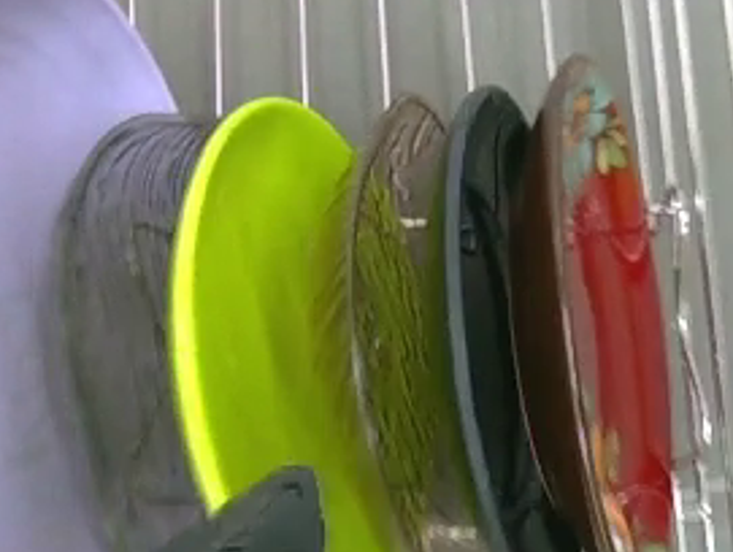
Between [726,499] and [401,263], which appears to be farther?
[726,499]

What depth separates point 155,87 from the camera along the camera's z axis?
0.33 metres

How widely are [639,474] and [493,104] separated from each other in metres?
0.10

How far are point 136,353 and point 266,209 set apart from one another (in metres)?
0.06

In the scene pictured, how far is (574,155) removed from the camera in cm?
25.8

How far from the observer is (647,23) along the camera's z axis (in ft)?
1.36

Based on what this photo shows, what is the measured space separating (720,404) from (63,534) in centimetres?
23.8

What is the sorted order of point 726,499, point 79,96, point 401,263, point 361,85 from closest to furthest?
point 401,263
point 79,96
point 726,499
point 361,85

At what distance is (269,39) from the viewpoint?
423 millimetres

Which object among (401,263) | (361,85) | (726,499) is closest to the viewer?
(401,263)

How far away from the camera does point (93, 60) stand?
11.60 inches

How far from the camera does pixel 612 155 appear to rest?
27.6cm

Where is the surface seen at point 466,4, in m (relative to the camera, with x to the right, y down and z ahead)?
(0.040, -0.106, 0.420)

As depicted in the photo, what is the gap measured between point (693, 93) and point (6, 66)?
0.840ft

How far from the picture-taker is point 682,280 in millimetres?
387

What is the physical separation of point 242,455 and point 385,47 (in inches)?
8.28

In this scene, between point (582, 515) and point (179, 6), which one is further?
point (179, 6)

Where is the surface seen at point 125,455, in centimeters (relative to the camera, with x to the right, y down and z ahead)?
(-5.5, 4.2, 25.1)

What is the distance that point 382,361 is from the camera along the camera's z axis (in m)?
0.26

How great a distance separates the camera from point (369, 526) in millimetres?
279

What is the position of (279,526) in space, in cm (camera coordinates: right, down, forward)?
(-1.0, 3.0, 12.6)

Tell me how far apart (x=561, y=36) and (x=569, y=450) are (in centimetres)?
22.3

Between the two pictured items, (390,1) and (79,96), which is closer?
(79,96)
